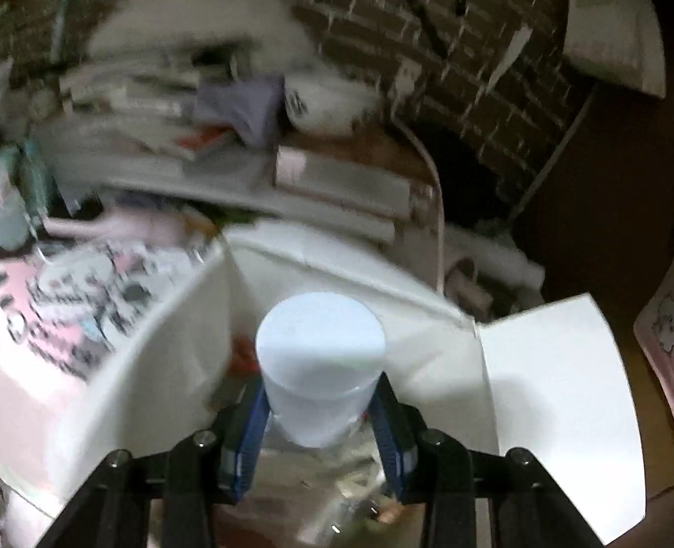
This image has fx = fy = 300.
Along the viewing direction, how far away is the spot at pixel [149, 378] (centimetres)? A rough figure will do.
Its depth is about 10 centimetres.
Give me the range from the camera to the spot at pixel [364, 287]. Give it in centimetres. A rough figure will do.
Estimated at 16 centimetres.
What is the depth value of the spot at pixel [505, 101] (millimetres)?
Somewhere near 476 millimetres.
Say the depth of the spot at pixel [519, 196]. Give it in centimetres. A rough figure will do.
Its depth is about 60 centimetres.
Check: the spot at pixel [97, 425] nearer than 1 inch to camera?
No
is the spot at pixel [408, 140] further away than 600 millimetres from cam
No
